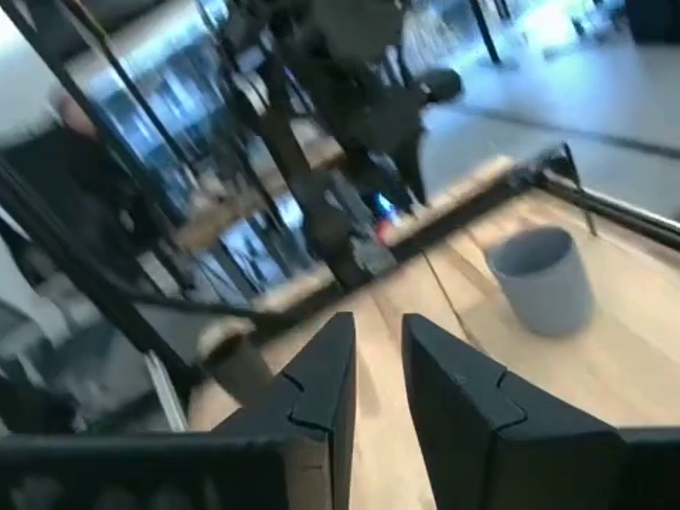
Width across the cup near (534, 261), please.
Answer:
Roughly 7.8 cm.
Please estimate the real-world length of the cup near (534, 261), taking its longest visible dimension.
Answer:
That's around 11.6 cm.
